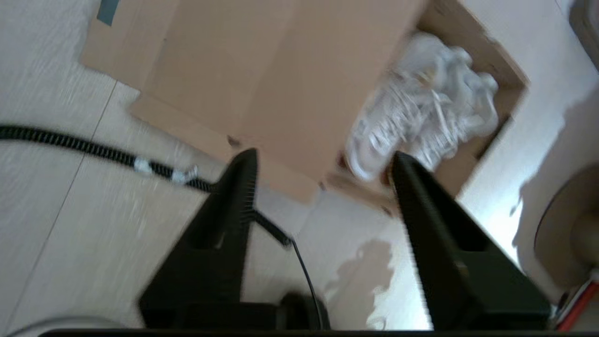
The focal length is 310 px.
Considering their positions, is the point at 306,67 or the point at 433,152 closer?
the point at 306,67

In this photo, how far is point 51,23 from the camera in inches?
16.96

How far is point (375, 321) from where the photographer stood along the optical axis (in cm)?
84.5

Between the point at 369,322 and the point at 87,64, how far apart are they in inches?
33.98

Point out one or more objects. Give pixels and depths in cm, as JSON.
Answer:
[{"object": "box", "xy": [262, 70], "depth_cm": 48.1}]

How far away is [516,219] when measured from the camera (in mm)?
906

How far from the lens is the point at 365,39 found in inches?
17.95

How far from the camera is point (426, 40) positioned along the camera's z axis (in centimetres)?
52.1

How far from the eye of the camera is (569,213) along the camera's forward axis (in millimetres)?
987

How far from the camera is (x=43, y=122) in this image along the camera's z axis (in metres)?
0.464

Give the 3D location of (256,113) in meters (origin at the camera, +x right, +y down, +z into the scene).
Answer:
(-0.071, -0.097, 0.492)

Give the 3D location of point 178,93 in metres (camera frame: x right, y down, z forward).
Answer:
(-0.198, -0.131, 0.494)

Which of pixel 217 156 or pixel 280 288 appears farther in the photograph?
pixel 280 288

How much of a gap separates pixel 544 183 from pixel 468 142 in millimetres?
463

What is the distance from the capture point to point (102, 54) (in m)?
0.460

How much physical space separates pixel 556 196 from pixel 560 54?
0.436 metres

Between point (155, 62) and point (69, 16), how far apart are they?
12.3cm
